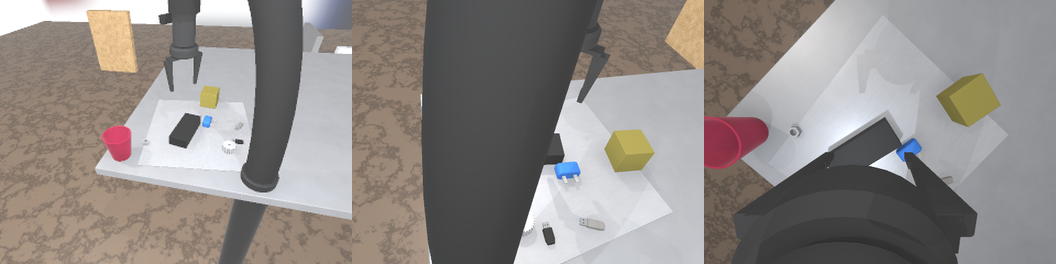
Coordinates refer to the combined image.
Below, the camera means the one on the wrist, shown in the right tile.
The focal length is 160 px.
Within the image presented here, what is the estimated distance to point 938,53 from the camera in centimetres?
27.9

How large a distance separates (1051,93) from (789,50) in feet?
1.617

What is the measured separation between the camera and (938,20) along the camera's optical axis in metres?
0.266

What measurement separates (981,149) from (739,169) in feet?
4.624

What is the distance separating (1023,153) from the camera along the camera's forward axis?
0.325 metres

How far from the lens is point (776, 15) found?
35.27 inches

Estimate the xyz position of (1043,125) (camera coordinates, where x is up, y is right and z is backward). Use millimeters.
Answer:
(15, 329, -311)

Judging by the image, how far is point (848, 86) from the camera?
29.1 cm

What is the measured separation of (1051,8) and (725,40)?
1.402m

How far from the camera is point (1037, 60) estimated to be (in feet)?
0.926

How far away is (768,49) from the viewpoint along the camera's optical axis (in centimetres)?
93.8

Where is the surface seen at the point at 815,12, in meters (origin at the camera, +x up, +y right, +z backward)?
(0.685, -0.364, -0.891)

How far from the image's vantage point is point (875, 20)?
26.7cm
